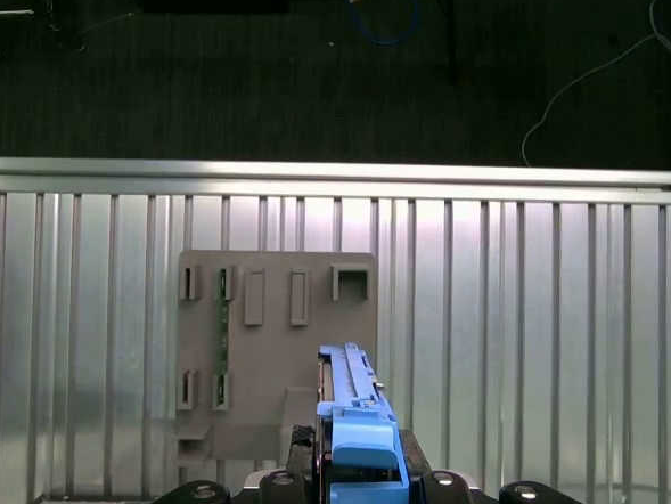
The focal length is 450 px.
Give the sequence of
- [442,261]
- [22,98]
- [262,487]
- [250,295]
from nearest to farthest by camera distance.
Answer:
[262,487] < [250,295] < [442,261] < [22,98]

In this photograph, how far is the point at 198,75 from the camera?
4.235 ft

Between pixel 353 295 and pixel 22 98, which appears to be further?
pixel 22 98

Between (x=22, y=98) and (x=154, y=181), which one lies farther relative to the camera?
(x=22, y=98)

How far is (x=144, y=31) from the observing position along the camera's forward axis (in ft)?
4.230

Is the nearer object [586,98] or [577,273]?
[577,273]

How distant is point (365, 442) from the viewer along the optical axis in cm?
11.6

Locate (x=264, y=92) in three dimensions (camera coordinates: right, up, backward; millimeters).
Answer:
(-204, 458, -1295)

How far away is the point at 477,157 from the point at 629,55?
21.99 inches

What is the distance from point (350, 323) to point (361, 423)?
34.9 cm

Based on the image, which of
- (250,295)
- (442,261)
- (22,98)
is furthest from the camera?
(22,98)

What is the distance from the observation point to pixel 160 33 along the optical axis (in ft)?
4.235

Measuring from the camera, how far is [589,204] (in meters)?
0.498

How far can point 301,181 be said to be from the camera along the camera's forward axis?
1.581 ft

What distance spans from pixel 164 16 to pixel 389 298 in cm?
122.4

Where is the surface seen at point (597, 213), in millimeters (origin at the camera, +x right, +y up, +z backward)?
(288, 42, -497)

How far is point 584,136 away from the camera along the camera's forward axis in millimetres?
1330

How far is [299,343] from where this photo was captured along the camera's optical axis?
1.526 feet

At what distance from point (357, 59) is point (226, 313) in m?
1.065

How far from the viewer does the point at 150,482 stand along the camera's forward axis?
1.526 ft

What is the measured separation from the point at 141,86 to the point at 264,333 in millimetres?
1108

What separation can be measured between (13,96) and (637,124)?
182.5 centimetres

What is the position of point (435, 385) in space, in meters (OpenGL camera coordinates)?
(0.107, -0.144, -0.484)
